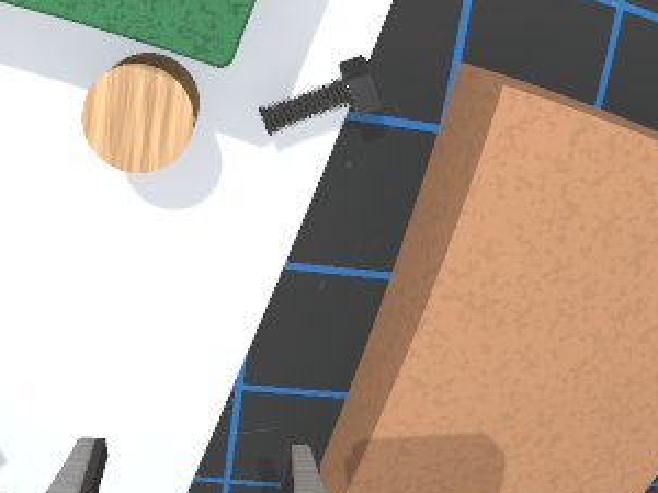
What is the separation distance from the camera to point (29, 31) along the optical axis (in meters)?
0.17

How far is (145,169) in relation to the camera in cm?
17.2

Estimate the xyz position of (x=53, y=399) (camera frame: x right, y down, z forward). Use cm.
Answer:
(-11.2, 6.3, 23.2)

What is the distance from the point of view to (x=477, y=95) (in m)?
0.17

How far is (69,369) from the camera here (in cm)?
22.6

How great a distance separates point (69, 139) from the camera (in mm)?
187

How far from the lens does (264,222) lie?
0.21 m

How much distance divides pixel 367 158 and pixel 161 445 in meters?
0.15

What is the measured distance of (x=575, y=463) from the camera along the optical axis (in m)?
0.23

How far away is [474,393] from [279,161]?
0.10m

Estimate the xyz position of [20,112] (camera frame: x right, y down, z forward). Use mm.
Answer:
(-98, -45, 181)

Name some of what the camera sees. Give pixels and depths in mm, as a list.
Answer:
- cylinder (141, 112): 165 mm
- box (549, 323): 192 mm
- bolt (341, 93): 181 mm

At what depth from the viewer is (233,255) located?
21.2 cm
